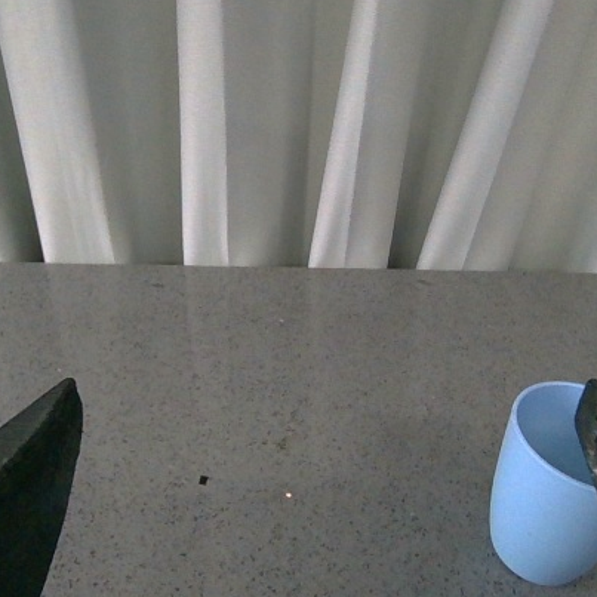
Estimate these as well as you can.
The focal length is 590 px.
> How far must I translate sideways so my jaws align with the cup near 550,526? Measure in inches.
5.5 to the right
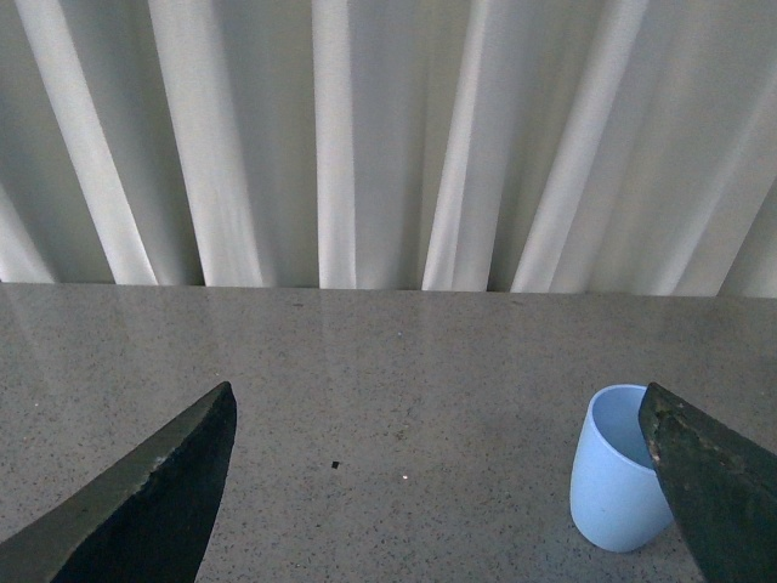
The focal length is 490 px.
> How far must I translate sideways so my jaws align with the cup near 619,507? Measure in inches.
5.5 to the right
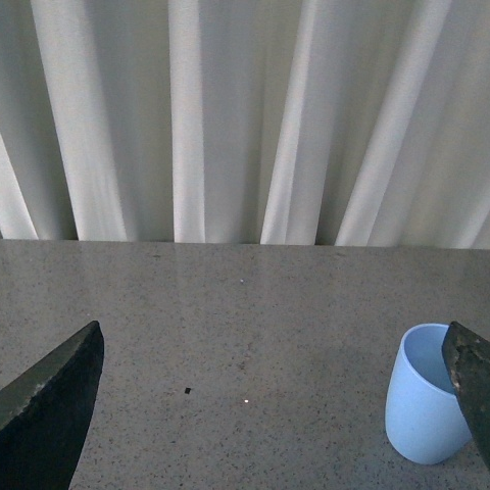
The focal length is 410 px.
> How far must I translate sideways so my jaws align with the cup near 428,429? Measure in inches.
5.6 to the right
